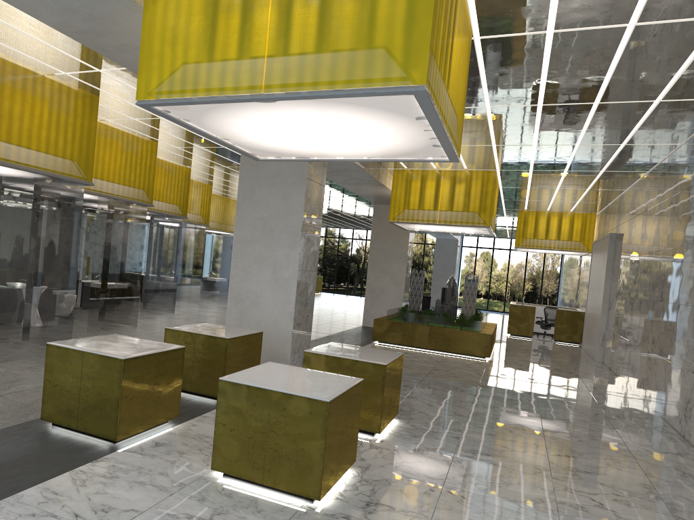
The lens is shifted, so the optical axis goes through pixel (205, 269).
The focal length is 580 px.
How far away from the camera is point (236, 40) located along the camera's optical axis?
5.87 meters

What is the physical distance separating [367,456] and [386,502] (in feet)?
4.87

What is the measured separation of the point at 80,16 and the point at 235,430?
17.7 ft

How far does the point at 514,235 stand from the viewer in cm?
4183

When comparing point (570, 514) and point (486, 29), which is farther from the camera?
point (486, 29)

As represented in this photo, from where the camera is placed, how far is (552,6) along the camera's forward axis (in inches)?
279

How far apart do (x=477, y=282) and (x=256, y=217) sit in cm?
1160

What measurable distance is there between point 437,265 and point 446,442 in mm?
38967

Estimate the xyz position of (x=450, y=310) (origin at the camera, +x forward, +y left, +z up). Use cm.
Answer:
(2033, -857, -146)

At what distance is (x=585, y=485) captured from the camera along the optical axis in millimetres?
7502

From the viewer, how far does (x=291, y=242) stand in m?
12.6

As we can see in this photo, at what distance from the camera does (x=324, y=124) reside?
21.9 ft

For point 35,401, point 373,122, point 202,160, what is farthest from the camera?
point 202,160

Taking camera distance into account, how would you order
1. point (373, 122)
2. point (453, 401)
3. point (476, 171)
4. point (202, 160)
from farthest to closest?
point (202, 160) → point (476, 171) → point (453, 401) → point (373, 122)

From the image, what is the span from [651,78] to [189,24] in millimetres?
7673

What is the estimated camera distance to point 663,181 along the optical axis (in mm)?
14077

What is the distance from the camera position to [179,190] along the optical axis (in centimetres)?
2272

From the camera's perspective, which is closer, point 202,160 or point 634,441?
point 634,441

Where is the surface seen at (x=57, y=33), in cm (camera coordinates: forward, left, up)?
(943, 241, 384)

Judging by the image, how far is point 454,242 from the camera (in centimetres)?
4445

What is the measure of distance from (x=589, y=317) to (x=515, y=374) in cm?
1030

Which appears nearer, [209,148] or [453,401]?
[453,401]

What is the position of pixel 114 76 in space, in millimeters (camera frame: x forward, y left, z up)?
(11522, 1824, 3841)
